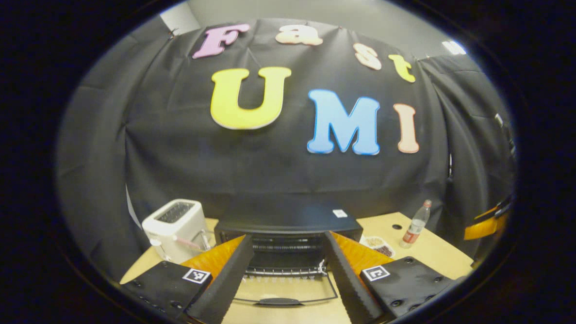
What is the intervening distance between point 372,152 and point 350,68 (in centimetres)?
48.0

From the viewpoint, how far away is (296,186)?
64.1 cm

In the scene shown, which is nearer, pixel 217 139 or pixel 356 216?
pixel 217 139

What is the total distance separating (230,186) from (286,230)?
0.400 metres

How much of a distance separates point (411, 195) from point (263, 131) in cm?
92.6

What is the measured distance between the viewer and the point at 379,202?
68.9 centimetres

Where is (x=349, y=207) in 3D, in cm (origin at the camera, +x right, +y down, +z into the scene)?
(30.0, 24.8, 67.9)

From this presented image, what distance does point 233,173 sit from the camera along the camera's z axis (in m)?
0.604

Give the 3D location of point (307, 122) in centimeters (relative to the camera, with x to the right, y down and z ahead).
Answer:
(8.1, -18.2, 60.5)

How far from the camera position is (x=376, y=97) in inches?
24.13

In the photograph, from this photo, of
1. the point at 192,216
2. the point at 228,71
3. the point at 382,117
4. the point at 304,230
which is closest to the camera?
the point at 304,230

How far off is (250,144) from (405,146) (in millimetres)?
782

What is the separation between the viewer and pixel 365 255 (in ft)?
0.281

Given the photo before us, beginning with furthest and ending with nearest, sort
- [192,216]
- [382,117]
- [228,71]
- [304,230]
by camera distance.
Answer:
[382,117], [228,71], [192,216], [304,230]

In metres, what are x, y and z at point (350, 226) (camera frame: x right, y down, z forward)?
(0.143, 0.165, 0.303)

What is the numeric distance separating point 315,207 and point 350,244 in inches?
12.21

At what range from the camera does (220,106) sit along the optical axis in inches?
21.75

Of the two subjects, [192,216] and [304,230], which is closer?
[304,230]

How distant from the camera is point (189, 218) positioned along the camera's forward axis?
35.1 centimetres

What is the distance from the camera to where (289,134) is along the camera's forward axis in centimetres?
60.4

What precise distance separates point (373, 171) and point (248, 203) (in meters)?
0.580

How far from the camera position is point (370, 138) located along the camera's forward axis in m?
0.640
